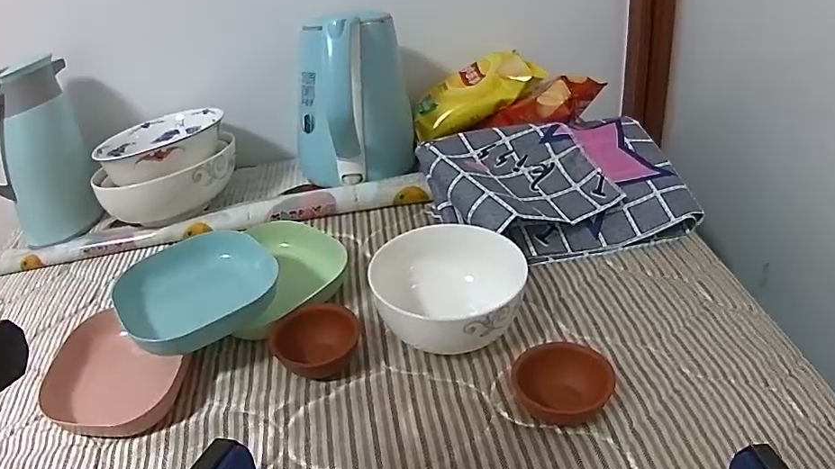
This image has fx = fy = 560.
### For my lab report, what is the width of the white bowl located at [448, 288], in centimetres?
My estimate is 11.7 cm.

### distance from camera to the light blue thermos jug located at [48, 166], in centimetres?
Its depth is about 51.3 cm.

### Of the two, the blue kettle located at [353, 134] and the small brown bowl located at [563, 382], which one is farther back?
My answer is the blue kettle.

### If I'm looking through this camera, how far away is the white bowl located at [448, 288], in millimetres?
It's 467 mm away.

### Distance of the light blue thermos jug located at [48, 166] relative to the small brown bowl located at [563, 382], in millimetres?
About 651 mm, straight-line.

